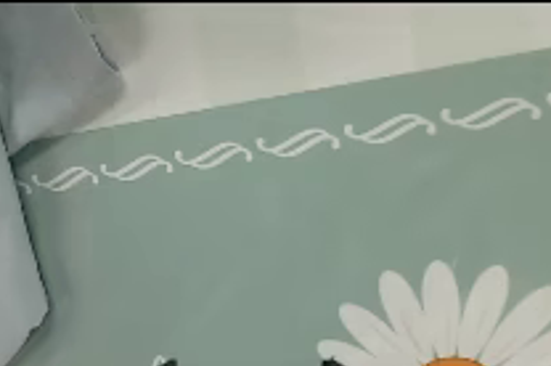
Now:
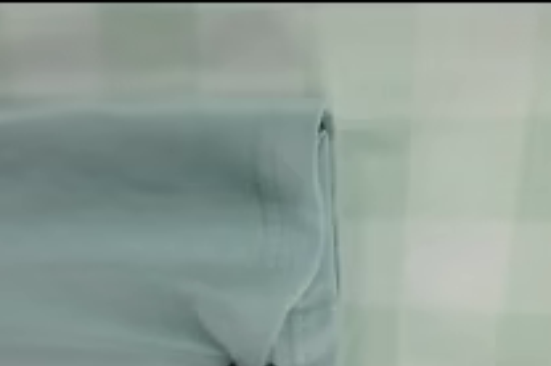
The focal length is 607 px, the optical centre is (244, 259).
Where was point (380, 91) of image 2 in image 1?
out of view
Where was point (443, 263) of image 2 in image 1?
out of view
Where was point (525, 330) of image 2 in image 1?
out of view
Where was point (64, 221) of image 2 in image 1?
out of view
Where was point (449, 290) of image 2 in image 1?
out of view
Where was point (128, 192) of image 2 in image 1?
out of view
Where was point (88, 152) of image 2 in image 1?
out of view
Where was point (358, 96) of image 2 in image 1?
out of view
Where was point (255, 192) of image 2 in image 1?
out of view
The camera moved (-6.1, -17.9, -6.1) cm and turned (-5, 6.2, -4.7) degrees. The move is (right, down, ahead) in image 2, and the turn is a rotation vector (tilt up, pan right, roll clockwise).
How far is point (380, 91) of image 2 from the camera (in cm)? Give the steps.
In image 1: out of view, so can't triangulate
Estimated depth ≈ 22.7 cm
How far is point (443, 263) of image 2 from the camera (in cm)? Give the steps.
In image 1: out of view, so can't triangulate
Estimated depth ≈ 24.8 cm
